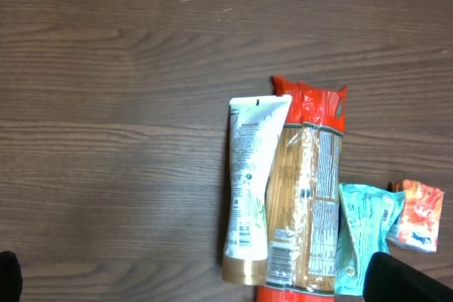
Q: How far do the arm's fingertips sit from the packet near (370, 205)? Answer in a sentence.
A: The packet near (370, 205) is 35.2 centimetres away.
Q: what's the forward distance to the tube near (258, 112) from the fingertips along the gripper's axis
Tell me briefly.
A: Still 28.9 centimetres.
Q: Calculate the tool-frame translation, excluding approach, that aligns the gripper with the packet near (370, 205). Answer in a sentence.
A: It's 21.1 centimetres to the right and 14.5 centimetres down in the gripper's frame.
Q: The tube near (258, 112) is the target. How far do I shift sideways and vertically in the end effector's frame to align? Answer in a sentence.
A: The sideways and vertical offset from the gripper's axis to the tube near (258, 112) is 8.2 centimetres to the right and 5.0 centimetres down.
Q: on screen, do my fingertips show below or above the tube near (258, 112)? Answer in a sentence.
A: In the 2D image, the fingertips are below the tube near (258, 112).
